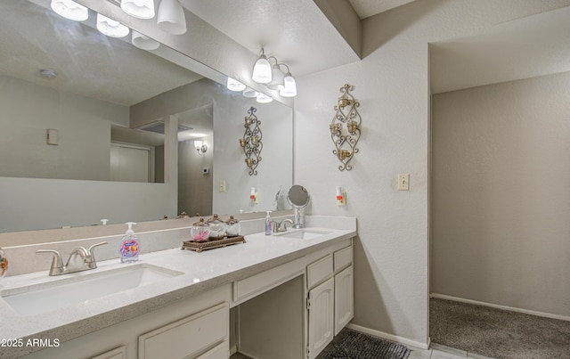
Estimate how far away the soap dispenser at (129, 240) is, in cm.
117.0
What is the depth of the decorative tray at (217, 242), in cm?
146.3
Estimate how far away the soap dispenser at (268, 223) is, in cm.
202.7
